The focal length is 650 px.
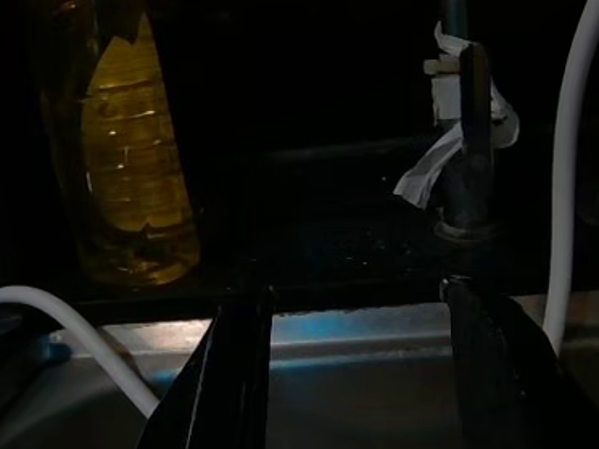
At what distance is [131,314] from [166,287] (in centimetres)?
2.6

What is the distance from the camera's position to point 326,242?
16.27 inches

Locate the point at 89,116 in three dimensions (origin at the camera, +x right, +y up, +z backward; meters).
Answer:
(-0.124, 0.064, -0.384)

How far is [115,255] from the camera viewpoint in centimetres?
40.8

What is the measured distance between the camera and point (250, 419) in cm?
7.8

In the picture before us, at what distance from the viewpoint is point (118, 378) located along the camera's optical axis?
0.356m

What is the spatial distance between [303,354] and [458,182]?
127mm

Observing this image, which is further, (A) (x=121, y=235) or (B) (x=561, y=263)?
(A) (x=121, y=235)

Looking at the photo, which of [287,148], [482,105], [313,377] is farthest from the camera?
[287,148]

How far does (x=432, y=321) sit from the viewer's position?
1.157ft

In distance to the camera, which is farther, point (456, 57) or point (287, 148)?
point (287, 148)

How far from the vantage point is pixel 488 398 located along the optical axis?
87mm

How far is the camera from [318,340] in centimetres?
35.9

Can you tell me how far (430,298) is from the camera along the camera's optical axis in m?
0.358

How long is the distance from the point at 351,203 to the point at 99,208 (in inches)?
6.38

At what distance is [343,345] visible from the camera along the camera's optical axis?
0.357 metres

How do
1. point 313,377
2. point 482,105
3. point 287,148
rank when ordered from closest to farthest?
1. point 482,105
2. point 313,377
3. point 287,148

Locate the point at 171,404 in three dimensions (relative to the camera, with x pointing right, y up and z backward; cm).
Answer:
(-1.5, -2.1, -7.8)

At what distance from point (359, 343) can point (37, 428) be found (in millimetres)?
173

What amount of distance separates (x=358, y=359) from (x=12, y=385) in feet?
0.618

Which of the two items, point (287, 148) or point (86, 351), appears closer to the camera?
point (86, 351)

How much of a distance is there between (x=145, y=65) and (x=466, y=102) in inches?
7.01

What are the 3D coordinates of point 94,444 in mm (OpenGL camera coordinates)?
(-109, -117, -352)
